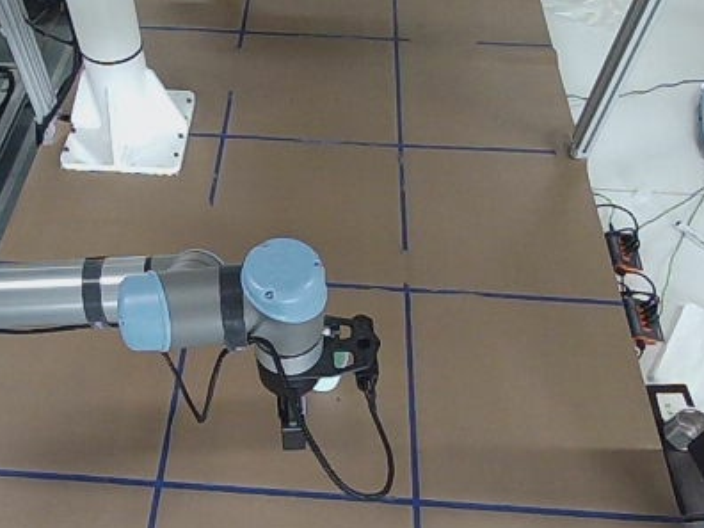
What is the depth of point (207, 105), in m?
1.545
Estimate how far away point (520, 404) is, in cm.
110.2
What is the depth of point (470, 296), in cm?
123.2
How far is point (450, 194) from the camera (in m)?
1.385
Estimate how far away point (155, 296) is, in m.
0.599
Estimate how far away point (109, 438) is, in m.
1.064
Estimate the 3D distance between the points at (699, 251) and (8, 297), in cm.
140.0
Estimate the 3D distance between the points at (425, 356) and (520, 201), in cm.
44.4
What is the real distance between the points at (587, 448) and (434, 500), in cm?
27.1
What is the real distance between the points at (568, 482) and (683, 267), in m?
0.657
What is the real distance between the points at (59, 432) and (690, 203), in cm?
144.3
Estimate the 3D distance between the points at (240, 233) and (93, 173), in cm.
36.0
